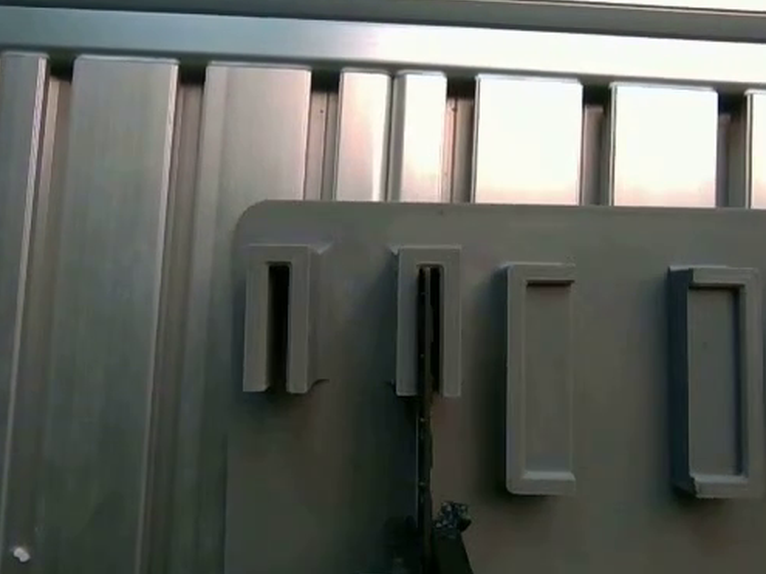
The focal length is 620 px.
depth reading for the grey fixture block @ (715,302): 16cm
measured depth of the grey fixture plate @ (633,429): 17cm
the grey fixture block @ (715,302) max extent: 6cm
